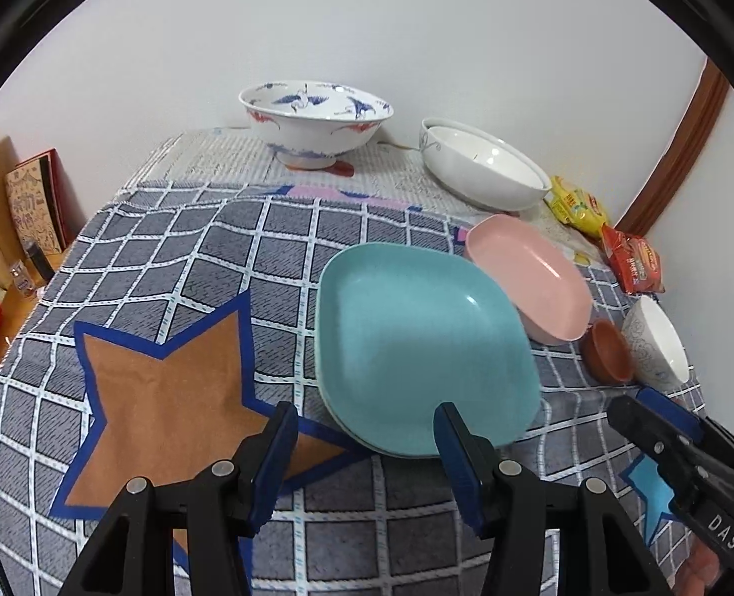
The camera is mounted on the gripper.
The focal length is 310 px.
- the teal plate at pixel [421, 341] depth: 0.19 m
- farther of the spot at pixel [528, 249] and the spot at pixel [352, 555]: the spot at pixel [528, 249]
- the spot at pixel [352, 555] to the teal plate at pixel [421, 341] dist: 0.13 m
